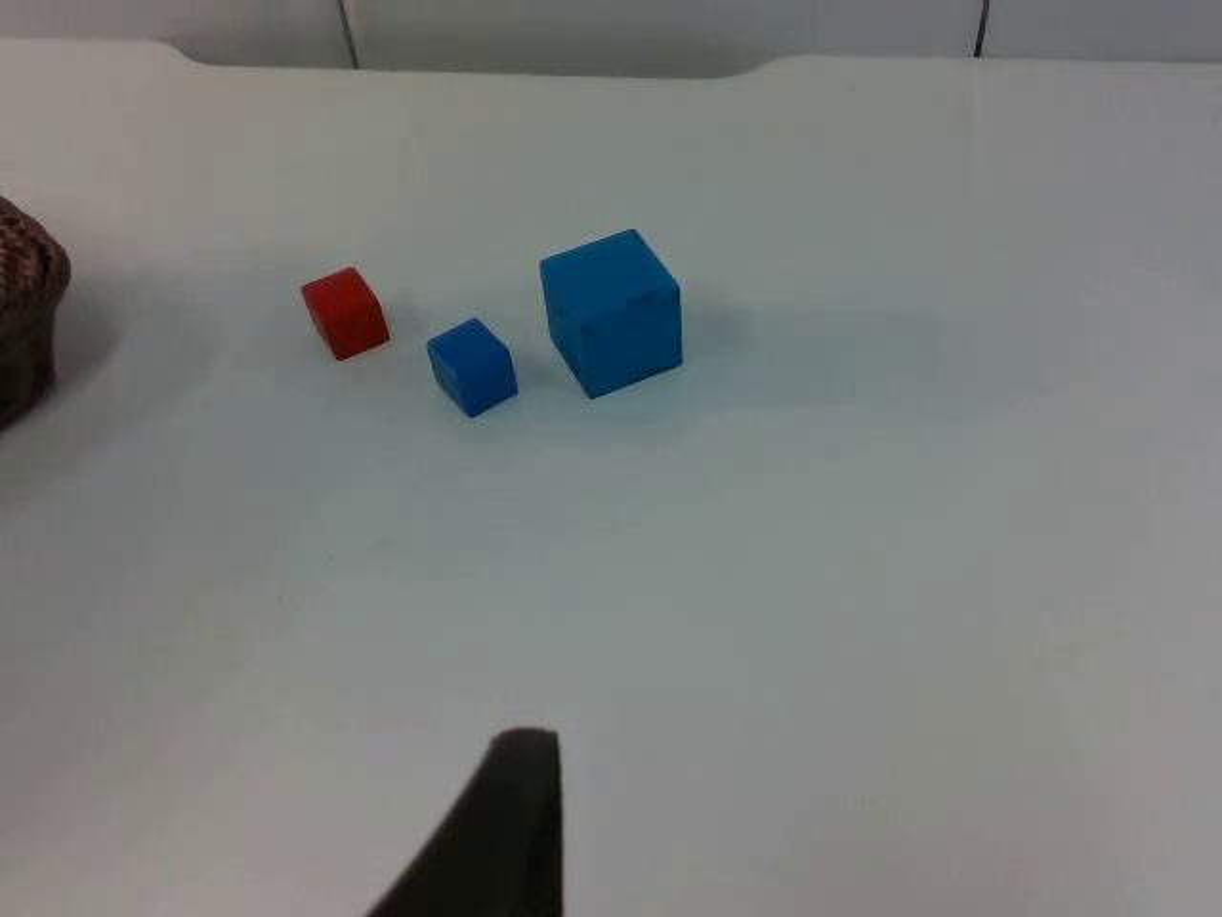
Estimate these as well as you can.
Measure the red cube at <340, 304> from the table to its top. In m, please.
It's 0.029 meters tall.
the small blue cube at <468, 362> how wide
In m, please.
0.036 meters
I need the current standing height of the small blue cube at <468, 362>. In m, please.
I'd say 0.029 meters.
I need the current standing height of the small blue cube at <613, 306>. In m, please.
Its top is 0.050 meters up.
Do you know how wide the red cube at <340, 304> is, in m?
Looks like 0.032 meters.
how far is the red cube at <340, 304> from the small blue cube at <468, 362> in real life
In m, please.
Roughly 0.079 meters.
